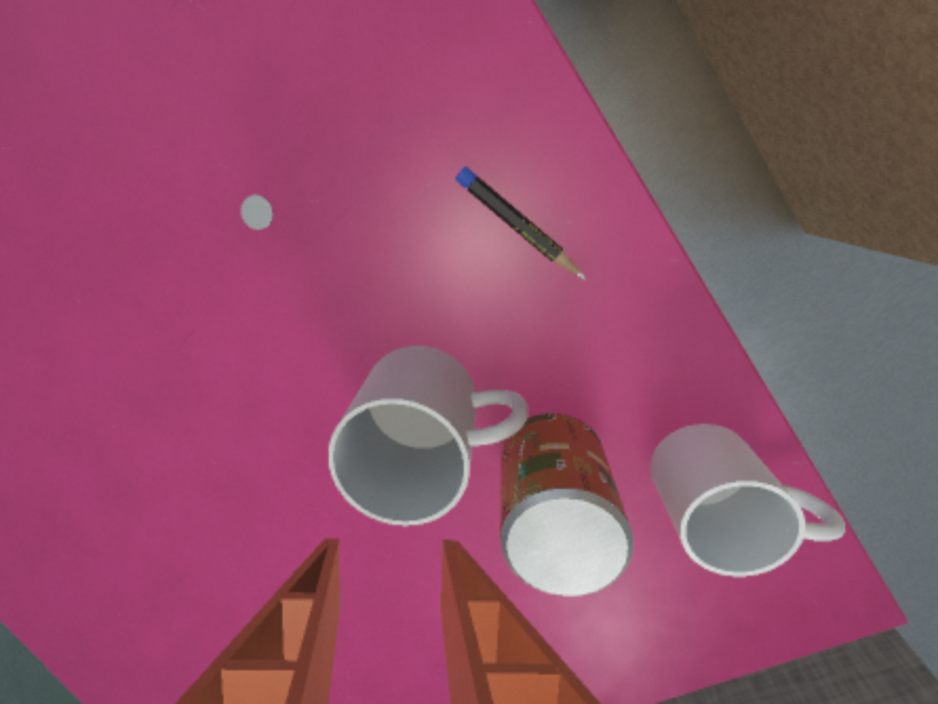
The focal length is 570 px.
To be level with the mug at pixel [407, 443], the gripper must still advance 305 millimeters.
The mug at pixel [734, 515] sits 360 millimeters from the gripper's fingertips.
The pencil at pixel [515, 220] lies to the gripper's right.
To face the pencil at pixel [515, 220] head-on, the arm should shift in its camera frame up.
